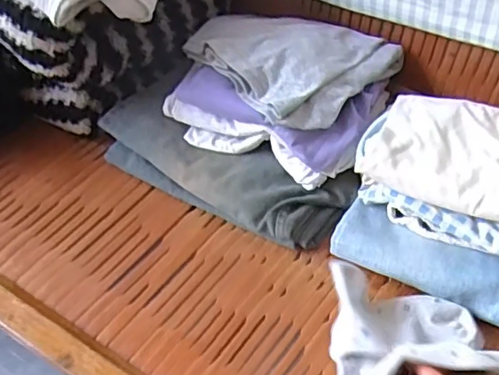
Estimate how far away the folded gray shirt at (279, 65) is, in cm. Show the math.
Edge pixels: (188, 39), (389, 78)
True size ≈ 23.4 cm
Apparent size = √((389 − 188)² + (78 − 39)²) = 205 px
Focal length ≈ 540 px
Depth = focal length × true size ÷ apparent size = 540 × 23.4 ÷ 205 = 61.6 cm
